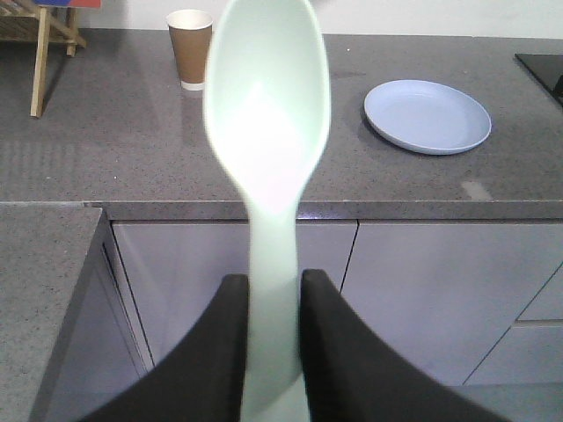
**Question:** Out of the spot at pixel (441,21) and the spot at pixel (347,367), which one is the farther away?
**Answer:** the spot at pixel (441,21)

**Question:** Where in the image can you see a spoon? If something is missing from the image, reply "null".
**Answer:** (269,113)

